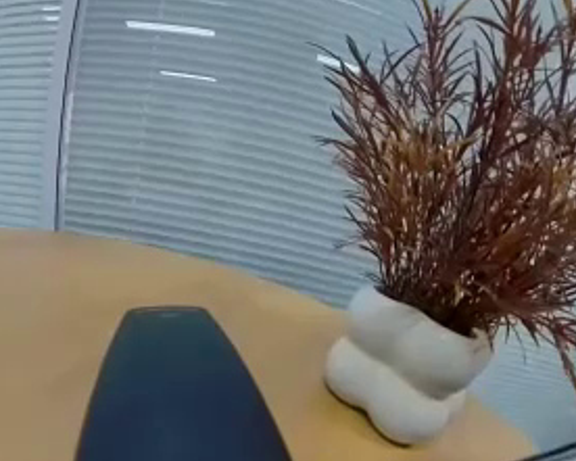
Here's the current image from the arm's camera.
measured depth of the point at (207, 245) = 62.4 centimetres
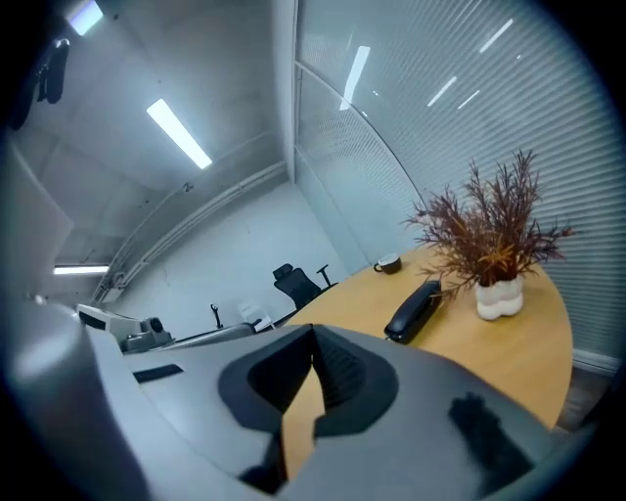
measured depth of the point at (256, 128) = 194.3 centimetres
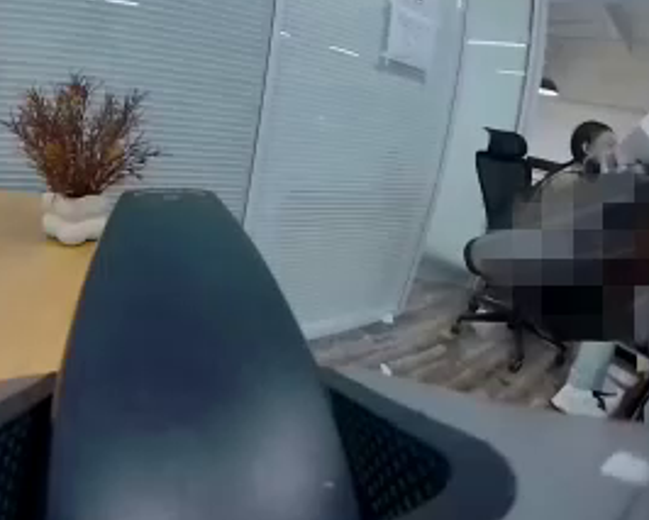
measured depth of the point at (381, 142) = 154.2 centimetres
